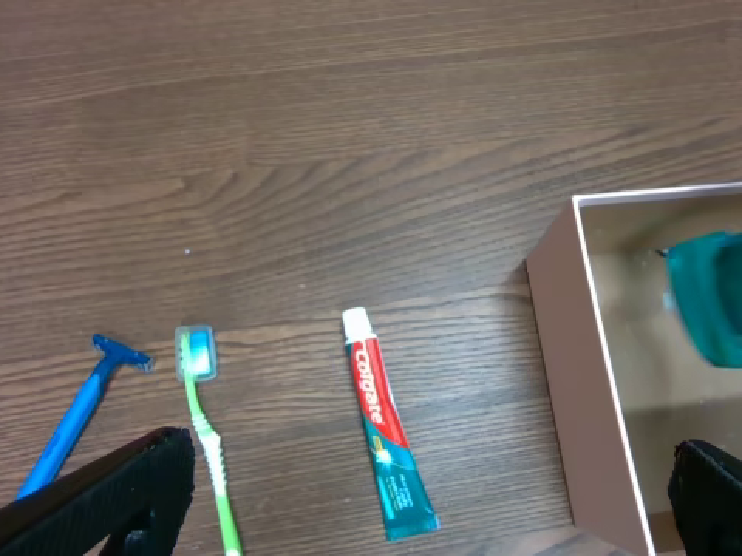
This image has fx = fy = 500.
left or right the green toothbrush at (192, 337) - Left.
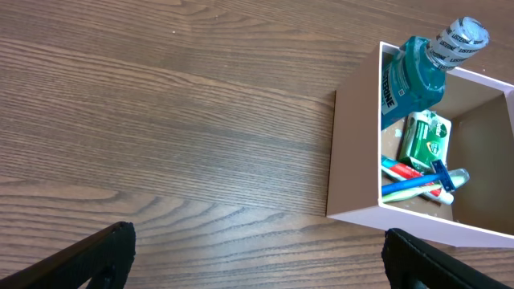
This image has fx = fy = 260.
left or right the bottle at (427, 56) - Right.
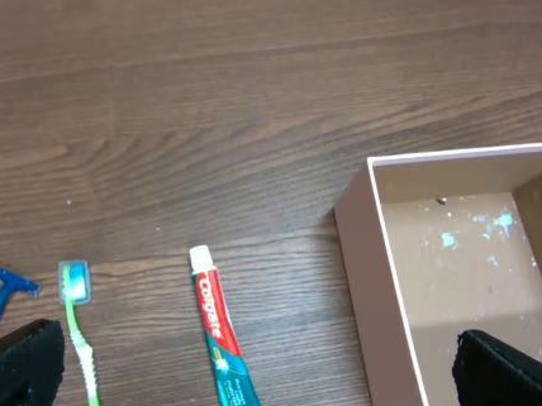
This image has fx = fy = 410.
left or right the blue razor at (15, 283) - Left.
